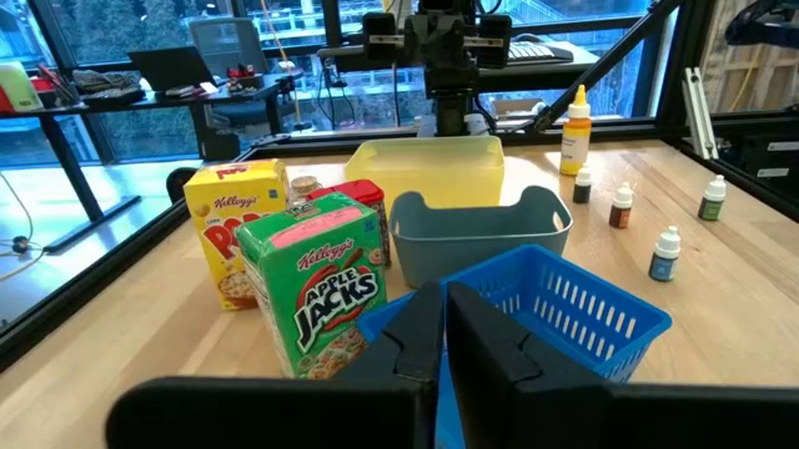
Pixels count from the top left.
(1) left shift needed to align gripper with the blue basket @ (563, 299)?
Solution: No
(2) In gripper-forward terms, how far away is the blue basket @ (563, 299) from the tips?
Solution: Looks like 6 inches.
